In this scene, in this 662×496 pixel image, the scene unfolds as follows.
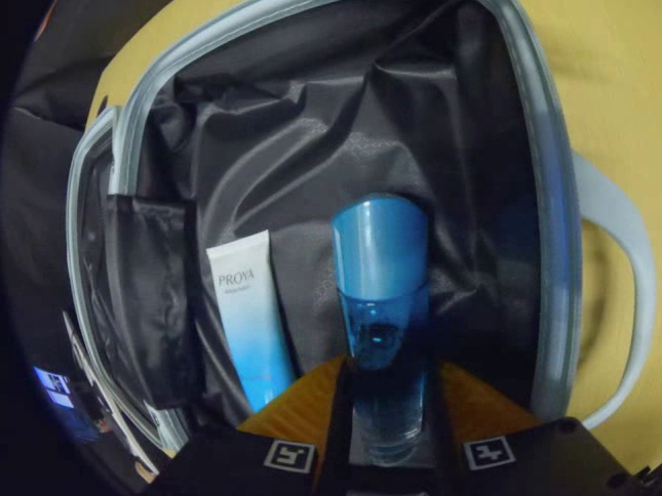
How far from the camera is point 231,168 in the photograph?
200mm

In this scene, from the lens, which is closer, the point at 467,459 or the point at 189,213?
the point at 467,459

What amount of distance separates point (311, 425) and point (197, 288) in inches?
6.27

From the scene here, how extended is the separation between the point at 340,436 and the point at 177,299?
6.71 inches

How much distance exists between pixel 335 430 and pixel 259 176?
15.5cm

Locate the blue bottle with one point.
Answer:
(378, 287)

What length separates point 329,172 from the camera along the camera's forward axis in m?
0.17

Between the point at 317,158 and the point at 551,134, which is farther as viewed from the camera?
the point at 317,158

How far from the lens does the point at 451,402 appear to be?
95 millimetres

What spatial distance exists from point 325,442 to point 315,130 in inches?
6.48

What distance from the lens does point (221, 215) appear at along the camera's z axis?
0.20 meters

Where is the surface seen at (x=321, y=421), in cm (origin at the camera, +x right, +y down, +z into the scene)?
(-0.5, 6.2, 9.2)

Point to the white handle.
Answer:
(643,274)

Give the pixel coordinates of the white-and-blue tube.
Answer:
(246, 303)

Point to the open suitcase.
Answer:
[549,176]

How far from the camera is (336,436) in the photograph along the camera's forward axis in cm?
8.5

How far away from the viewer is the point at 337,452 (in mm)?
76

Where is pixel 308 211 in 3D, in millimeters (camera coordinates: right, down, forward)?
(-12, -22, 176)

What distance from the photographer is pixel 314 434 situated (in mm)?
85

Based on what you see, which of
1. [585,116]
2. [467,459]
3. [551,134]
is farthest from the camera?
[585,116]

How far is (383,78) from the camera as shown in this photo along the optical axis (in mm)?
155
